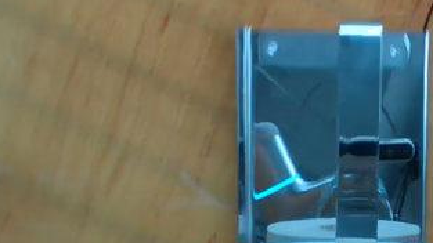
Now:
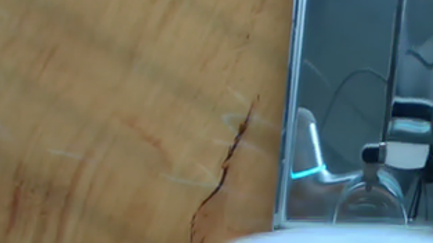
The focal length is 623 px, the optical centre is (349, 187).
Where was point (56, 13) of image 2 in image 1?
[10, 177]
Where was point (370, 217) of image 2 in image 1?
out of view
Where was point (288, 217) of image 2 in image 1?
out of view
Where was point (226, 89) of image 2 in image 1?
[182, 232]
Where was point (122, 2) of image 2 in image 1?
[74, 160]
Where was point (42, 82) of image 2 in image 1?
out of view
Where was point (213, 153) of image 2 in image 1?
out of view
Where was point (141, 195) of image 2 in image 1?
out of view
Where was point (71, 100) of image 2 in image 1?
out of view
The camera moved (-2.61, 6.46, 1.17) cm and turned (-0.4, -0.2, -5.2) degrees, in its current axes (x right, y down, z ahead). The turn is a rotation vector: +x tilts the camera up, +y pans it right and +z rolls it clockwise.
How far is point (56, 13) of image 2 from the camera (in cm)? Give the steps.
Match in image 1: (10, 177)
Lens distortion: small
Corrected for the turn = (10, 177) rotated by (0.4, 0.2, 5.2) degrees = (15, 142)
Parallax in y = 142 - 13 = 129 px
Pixels from centre = 142 - 187 = -45 px
Depth = (focal length * move down - pixels from centre * move ahead) / parallax = (623 * 6.46 - (-45) * 1.17) / 129 = (4024.58 - (-52.65)) / 129 = 4077.23 / 129 = 31.6 cm
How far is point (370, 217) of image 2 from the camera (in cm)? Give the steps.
Match in image 1: out of view, so can't triangulate
Estimated depth: about 32.7 cm
